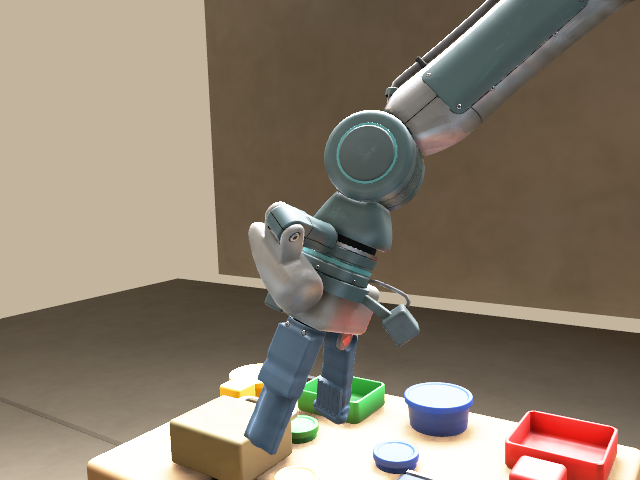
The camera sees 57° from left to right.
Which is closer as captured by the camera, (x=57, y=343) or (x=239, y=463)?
(x=239, y=463)

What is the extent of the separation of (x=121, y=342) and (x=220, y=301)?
1.33 meters

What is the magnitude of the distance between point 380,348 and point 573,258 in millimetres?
1845

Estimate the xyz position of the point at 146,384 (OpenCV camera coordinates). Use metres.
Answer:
(-1.000, 0.833, 3.413)

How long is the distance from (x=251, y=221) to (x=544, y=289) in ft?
10.36

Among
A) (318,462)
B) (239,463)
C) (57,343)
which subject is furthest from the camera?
(57,343)

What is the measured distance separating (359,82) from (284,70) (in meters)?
0.91

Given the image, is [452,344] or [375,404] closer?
[375,404]

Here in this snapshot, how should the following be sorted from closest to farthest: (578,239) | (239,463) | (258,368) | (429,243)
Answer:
(239,463)
(258,368)
(578,239)
(429,243)

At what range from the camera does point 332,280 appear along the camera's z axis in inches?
18.55

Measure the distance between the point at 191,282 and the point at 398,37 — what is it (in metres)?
3.31

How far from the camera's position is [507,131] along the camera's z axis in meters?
4.84

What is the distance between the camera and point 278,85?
6099 mm

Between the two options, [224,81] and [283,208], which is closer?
[283,208]

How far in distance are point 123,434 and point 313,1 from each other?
4463mm

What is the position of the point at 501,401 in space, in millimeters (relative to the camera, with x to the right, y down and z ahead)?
(924, 822, 3013)

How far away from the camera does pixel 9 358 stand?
3979 mm

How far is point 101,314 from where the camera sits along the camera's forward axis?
513.2cm

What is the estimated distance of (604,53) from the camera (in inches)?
172.04

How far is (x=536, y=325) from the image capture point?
4.37 metres

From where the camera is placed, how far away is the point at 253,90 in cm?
629.4

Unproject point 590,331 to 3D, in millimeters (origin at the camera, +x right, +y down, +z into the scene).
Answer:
(1907, 645, 4174)

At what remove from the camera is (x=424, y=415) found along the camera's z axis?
2.628ft
